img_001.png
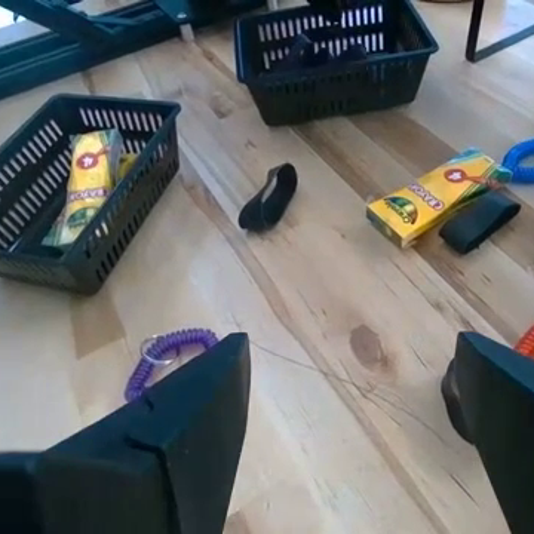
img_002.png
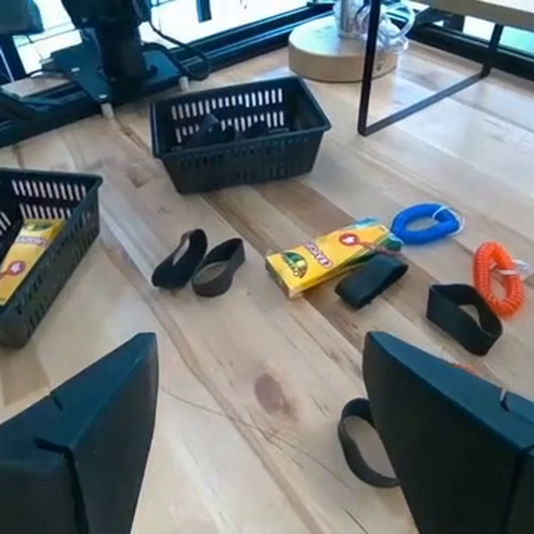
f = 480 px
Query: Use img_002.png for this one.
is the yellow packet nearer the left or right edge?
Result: left
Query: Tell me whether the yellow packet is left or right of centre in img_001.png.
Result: right
